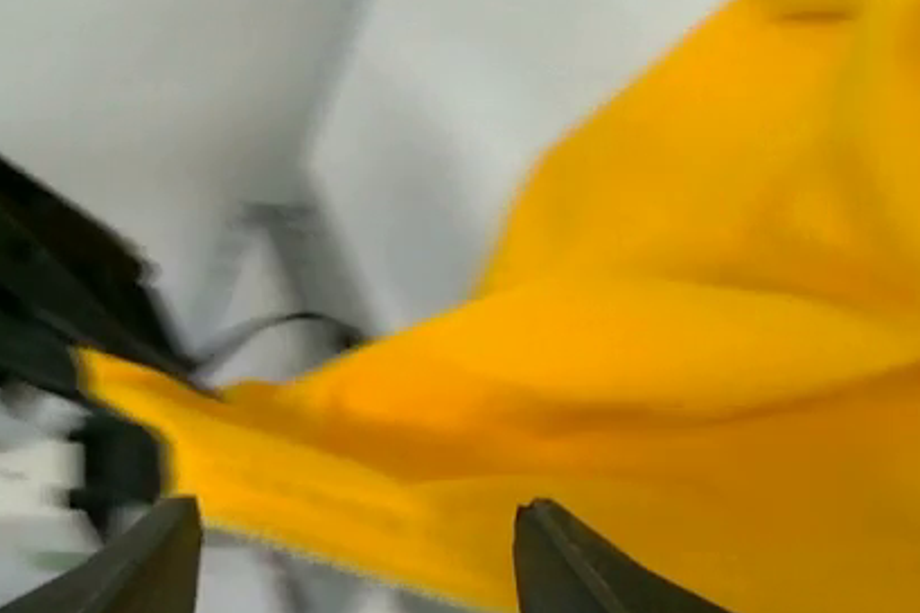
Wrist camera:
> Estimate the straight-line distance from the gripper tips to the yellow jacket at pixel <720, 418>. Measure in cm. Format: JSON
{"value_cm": 14.4}
